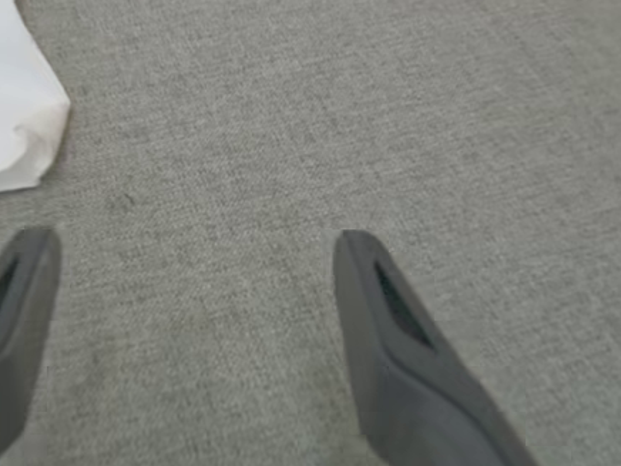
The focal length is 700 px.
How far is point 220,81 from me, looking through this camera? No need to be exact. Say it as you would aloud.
Eighteen centimetres
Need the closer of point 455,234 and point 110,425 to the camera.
Point 110,425
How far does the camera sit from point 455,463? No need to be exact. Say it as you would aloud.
Eight centimetres
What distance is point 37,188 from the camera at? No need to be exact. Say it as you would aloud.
Fifteen centimetres
